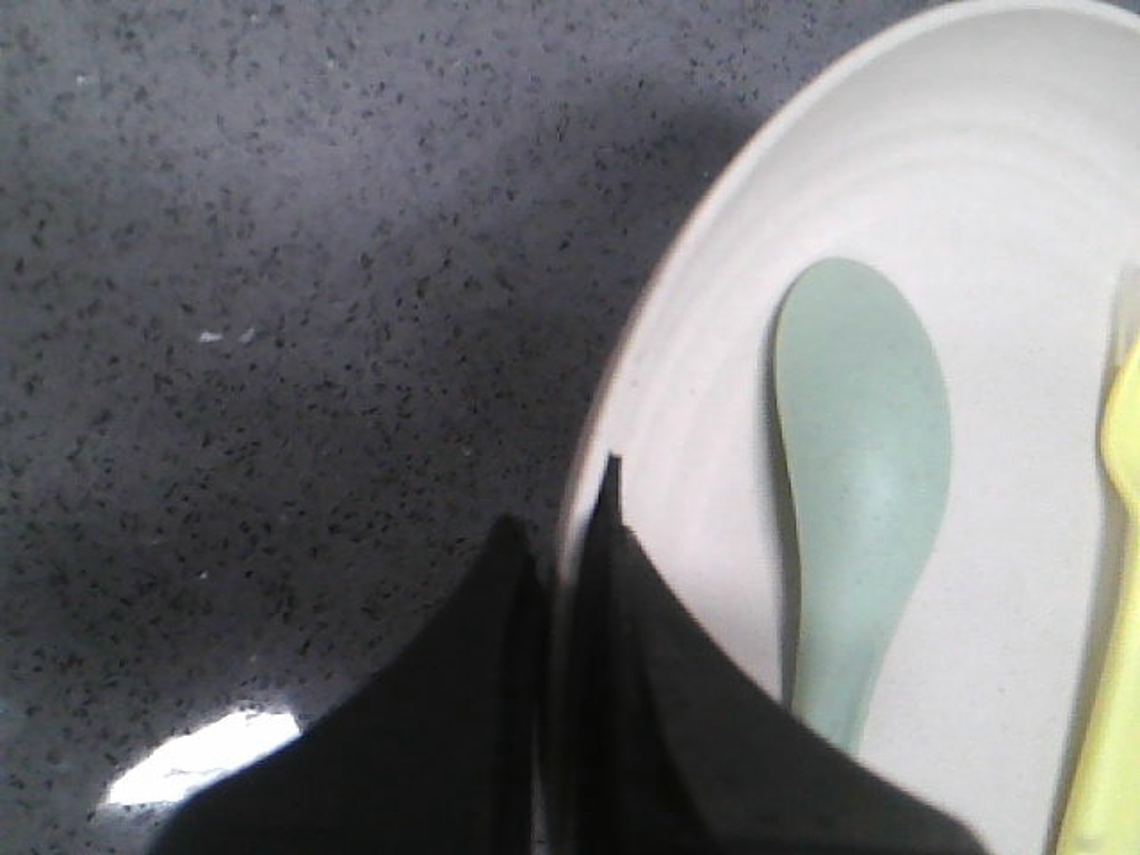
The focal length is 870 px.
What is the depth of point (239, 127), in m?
0.215
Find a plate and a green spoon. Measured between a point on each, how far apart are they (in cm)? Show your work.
Plate: at (959, 155), depth ≈ 17.9 cm
Green spoon: at (861, 390), depth ≈ 17.6 cm
Gap in the image plane ≈ 5.2 cm
Depth gap = 17.9 − 17.6 = 0.3 cm
Distance = √(gap in the image plane² + depth gap²) = √(5.2² + 0.3²) = 5.2 cm
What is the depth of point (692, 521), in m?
0.158
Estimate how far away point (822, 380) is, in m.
0.172
